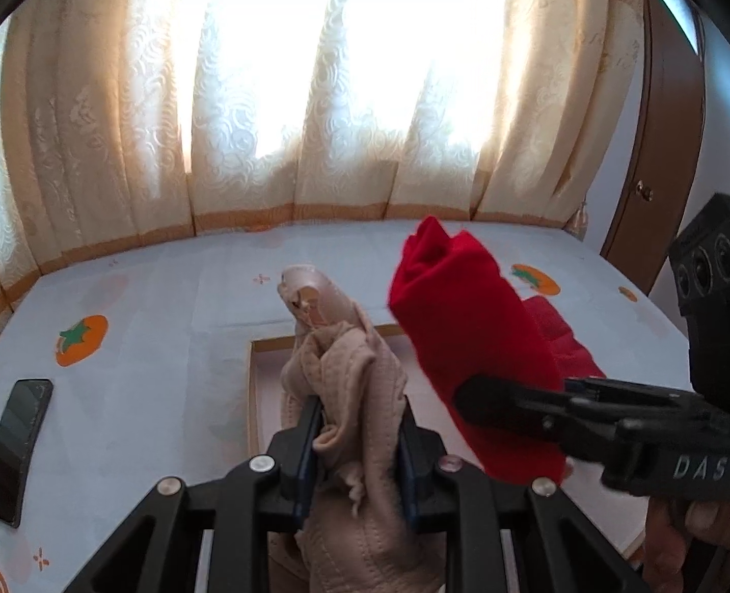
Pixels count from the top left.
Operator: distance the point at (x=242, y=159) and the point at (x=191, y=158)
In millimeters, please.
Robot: About 69 millimeters apart.
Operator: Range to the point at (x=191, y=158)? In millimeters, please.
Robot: Close to 327 millimeters.
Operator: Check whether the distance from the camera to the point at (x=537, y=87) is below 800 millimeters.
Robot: Yep.
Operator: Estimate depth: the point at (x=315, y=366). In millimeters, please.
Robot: About 106 millimeters.
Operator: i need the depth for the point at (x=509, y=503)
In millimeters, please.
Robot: That's 62 millimeters.
